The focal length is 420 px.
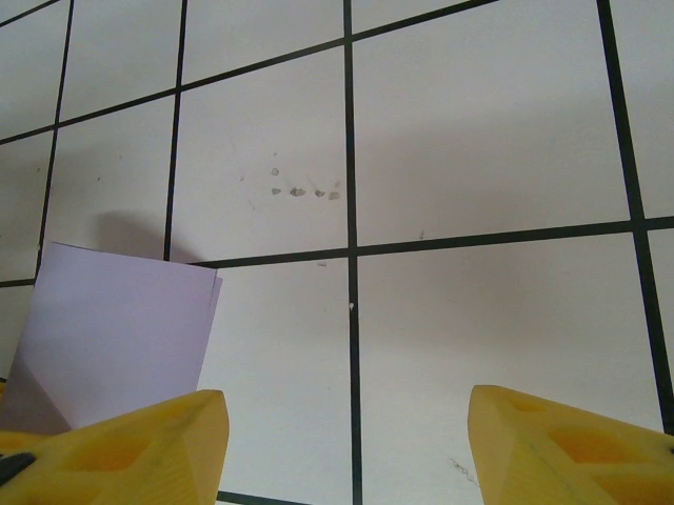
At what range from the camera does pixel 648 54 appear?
14.3 centimetres

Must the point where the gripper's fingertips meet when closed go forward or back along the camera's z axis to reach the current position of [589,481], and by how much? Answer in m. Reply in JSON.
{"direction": "back", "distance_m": 0.038}

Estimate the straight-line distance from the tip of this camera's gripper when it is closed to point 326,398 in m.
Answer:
0.075

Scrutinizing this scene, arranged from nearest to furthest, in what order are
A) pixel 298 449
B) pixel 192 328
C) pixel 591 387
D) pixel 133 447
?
pixel 133 447
pixel 591 387
pixel 298 449
pixel 192 328

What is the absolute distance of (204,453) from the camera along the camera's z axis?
81 mm

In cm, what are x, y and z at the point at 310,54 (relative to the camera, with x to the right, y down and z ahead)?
(-1.3, -9.7, 19.8)

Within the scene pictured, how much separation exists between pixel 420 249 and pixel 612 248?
64mm

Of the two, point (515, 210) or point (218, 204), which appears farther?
point (218, 204)

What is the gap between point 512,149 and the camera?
0.155 metres

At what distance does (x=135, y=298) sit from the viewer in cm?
19.6

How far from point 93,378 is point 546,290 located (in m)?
0.202

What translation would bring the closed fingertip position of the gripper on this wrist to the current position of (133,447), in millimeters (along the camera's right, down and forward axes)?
(-38, -1, -21)

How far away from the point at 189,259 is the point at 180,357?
0.153ft

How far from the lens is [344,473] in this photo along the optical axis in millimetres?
157

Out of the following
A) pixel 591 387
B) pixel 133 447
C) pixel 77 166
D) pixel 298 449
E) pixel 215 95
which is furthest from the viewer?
pixel 77 166

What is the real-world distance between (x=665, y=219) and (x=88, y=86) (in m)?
0.305

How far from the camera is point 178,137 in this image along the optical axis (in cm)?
22.1

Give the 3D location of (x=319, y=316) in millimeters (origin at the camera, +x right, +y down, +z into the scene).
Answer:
(-7, 24, 172)

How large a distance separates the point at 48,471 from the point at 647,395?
0.153 meters

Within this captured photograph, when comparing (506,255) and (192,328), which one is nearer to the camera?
(506,255)

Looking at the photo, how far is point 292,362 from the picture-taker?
0.173 meters

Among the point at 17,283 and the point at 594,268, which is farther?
the point at 17,283

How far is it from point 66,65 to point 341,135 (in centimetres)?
21.4

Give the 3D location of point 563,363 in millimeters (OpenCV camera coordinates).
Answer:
(75, 35, 136)

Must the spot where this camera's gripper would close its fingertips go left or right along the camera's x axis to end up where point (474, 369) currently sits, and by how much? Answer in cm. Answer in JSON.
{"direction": "right", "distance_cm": 4.7}

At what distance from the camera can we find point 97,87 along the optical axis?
25.5cm

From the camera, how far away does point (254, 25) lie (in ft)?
0.704
